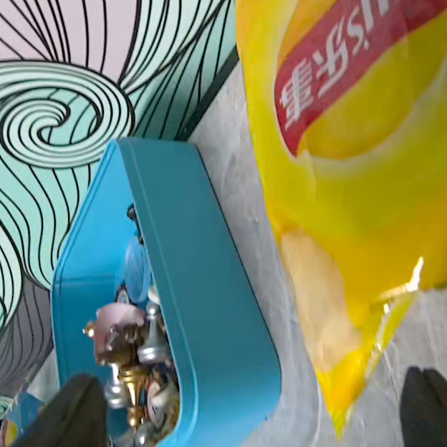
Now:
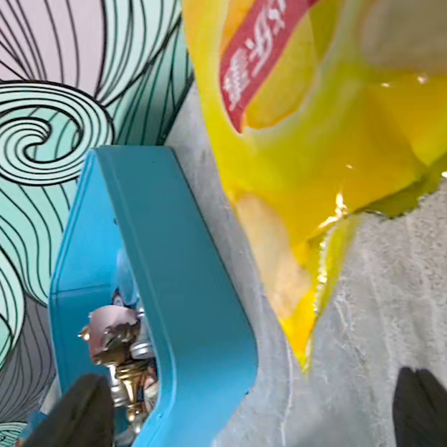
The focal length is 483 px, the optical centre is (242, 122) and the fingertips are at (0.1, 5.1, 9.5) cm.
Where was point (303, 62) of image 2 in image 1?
[390, 94]
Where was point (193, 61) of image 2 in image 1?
[241, 62]
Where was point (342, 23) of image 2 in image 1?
out of view
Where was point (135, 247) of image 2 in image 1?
[158, 254]
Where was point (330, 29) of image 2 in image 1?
[434, 64]
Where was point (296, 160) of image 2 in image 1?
[369, 208]
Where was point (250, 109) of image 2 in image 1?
[311, 133]
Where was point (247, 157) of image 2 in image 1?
[303, 188]
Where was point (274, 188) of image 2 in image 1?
[334, 233]
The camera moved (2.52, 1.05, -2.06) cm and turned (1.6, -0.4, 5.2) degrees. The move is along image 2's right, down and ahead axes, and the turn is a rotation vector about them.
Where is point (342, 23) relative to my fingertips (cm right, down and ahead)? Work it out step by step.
Same point in image 1: out of view, so can't triangulate
Estimated depth ~ 13.7 cm
Right of the camera ~ 2.8 cm
Down from the camera ~ -2.6 cm
Offset = (right, down, depth) - fingertips = (2.8, -2.6, 13.7) - (0.1, 5.1, 9.5) = (2.7, -7.7, 4.2) cm
Between the fingers? no
